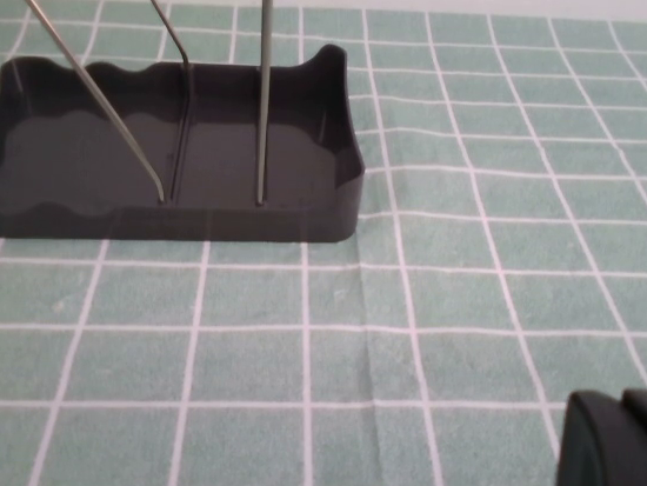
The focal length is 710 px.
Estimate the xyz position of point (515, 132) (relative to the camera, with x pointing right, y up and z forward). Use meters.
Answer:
(0.119, 0.068, 0.438)

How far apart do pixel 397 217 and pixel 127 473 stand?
0.185 m

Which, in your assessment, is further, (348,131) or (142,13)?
(142,13)

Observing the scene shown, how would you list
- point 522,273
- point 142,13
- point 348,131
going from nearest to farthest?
1. point 522,273
2. point 348,131
3. point 142,13

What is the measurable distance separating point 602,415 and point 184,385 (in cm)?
20.8

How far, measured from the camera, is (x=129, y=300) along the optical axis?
0.314 metres

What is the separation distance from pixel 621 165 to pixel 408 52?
0.553 ft

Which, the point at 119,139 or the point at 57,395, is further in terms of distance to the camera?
the point at 119,139

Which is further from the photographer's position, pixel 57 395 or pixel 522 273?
pixel 522 273

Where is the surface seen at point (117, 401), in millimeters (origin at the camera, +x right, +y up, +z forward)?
(-80, -62, 276)

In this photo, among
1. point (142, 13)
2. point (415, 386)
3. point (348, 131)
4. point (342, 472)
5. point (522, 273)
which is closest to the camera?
point (342, 472)

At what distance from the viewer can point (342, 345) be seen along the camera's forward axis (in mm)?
304

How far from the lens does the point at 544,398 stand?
0.292 metres

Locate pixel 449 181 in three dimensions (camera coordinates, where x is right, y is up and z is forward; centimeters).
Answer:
(7.1, 3.4, 39.6)

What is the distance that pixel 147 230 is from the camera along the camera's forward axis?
340mm

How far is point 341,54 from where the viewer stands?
42.1 cm

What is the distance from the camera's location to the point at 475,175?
15.83 inches

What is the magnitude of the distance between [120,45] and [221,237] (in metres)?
0.208

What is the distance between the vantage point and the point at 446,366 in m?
0.300

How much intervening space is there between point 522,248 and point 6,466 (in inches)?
9.84

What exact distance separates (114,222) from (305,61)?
20.6 centimetres

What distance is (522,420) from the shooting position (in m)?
0.284

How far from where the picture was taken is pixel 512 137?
434 mm
